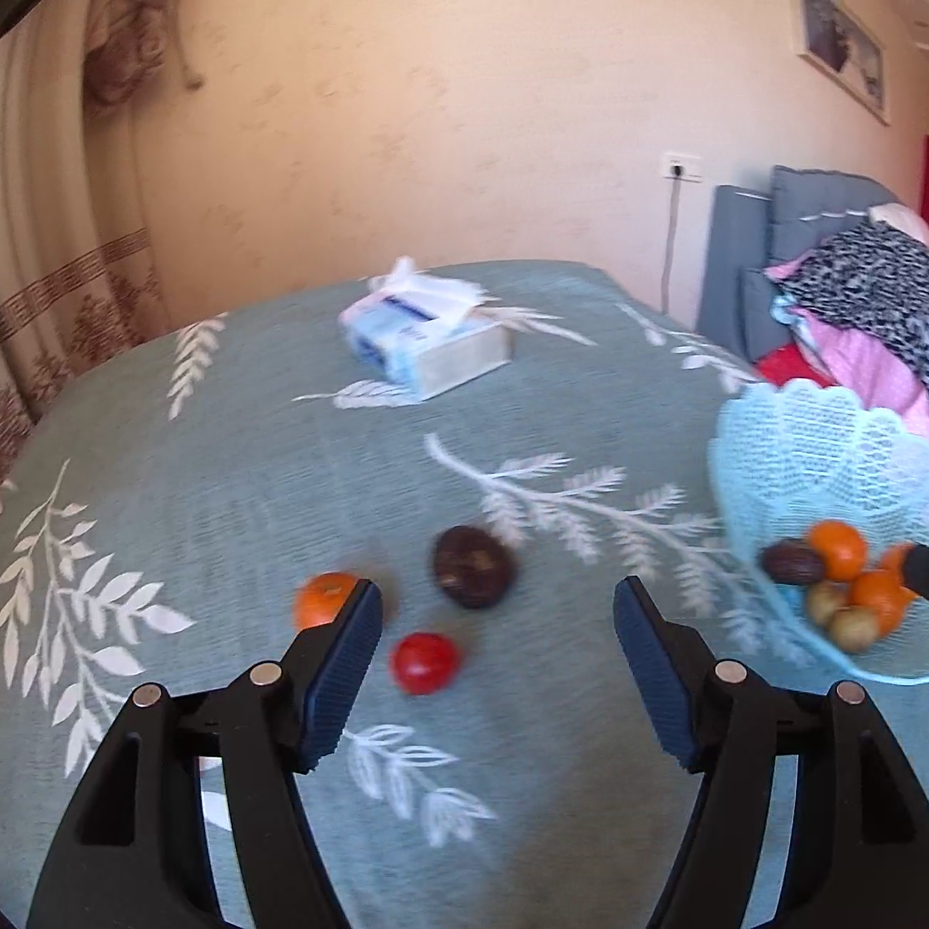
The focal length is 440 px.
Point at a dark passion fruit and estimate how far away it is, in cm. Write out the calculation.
Location: (474, 567)
Opposite edges: (439, 535), (503, 598)
Span in pixels = sqrt((503 - 439)^2 + (598 - 535)^2) = 90 px
Actual span: about 4.2 cm
Depth = focal length * actual span / span in pixels = 440 * 4.2 / 90 = 20.5 cm
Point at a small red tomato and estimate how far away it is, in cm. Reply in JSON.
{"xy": [426, 662], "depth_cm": 16.3}
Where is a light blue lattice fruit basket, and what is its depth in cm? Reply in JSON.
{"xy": [825, 444], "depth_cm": 25.2}
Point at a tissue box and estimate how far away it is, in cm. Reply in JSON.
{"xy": [424, 344], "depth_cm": 30.5}
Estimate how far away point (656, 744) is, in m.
0.15
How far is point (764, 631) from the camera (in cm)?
18.8
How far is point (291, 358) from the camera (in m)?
0.38
